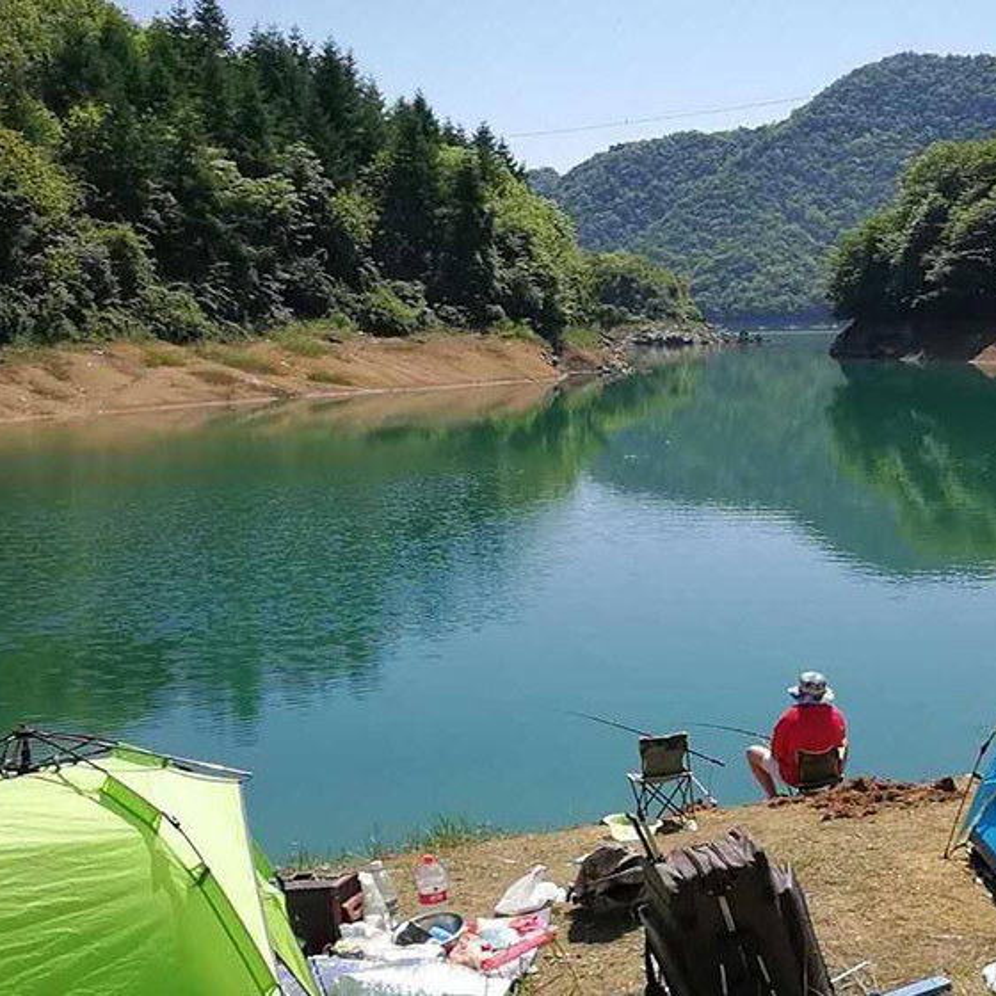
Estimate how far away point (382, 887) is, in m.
8.109
